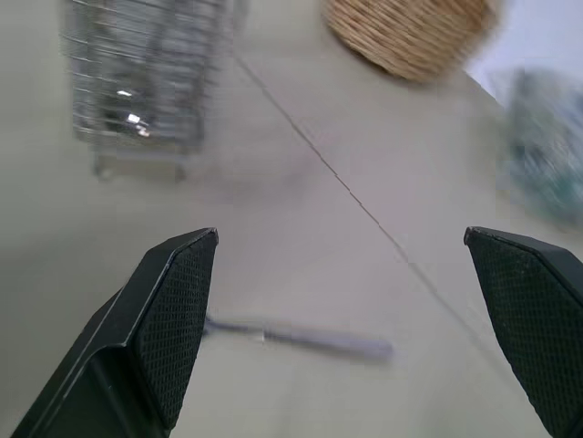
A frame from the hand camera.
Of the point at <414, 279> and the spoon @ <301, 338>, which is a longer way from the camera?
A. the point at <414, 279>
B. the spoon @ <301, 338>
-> A.
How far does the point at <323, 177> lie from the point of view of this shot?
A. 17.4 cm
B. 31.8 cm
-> B.
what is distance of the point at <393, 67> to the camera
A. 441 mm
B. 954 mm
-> A.
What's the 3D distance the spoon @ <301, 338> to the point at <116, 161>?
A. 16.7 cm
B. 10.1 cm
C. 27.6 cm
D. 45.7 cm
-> A.
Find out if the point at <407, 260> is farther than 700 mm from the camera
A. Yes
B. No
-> B.
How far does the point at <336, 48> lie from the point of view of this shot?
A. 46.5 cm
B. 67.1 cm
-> A.
